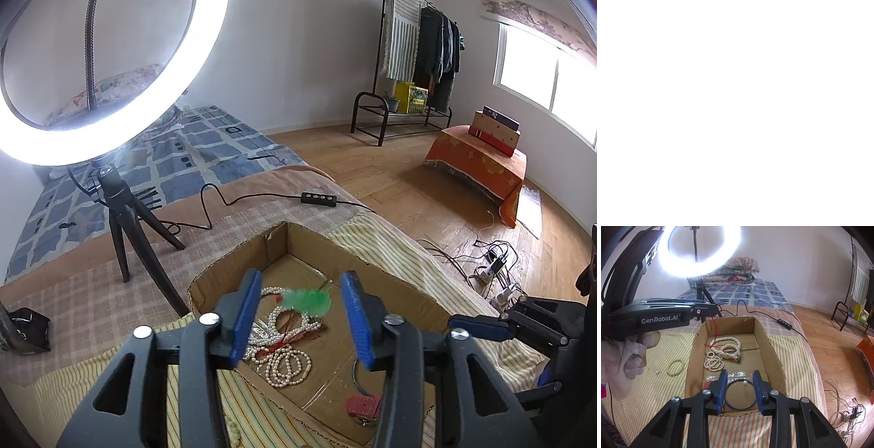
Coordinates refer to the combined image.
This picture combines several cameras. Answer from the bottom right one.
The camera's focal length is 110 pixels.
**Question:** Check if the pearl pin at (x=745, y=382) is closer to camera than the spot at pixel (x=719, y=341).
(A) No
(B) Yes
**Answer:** B

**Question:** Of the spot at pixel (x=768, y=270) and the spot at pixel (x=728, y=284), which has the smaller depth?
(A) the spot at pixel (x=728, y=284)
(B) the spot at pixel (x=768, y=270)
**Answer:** A

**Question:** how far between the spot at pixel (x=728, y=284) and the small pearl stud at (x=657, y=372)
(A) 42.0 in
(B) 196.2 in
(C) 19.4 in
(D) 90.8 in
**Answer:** A

